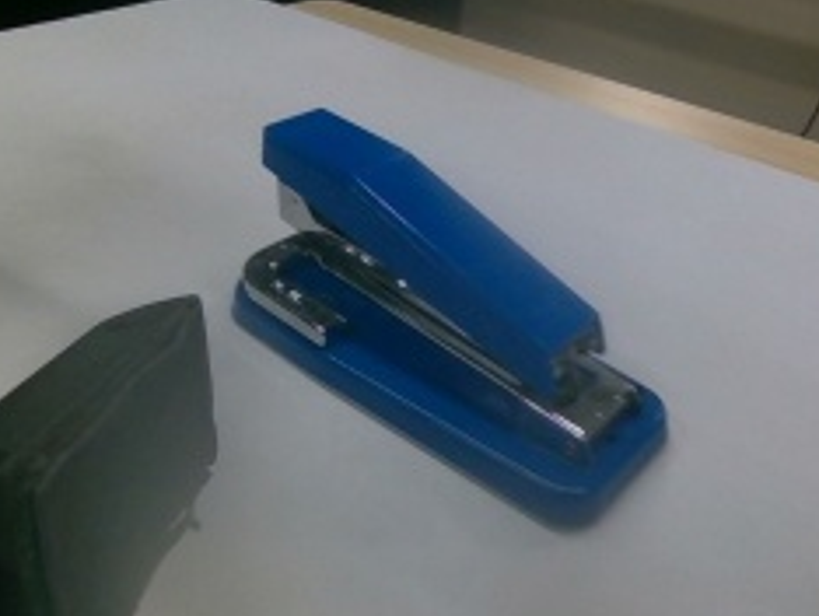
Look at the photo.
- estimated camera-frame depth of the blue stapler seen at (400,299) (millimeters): 207
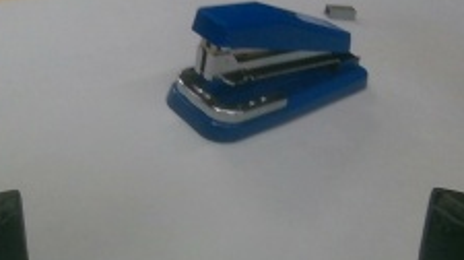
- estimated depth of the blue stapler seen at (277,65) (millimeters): 255
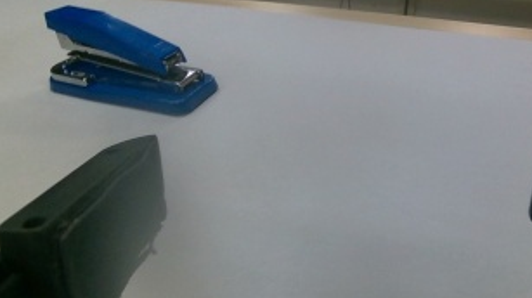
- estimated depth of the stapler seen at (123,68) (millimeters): 276
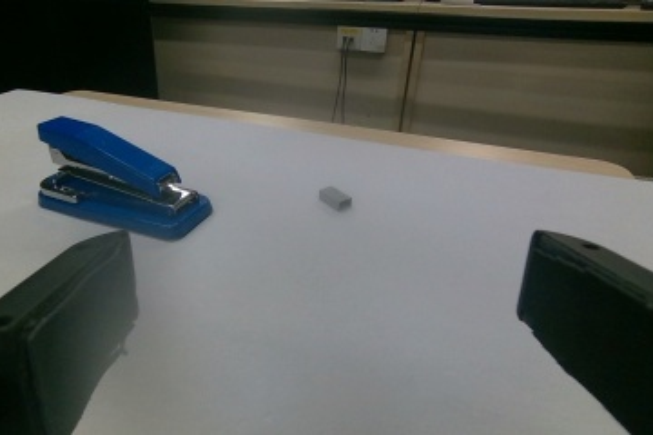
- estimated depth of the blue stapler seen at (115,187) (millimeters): 277
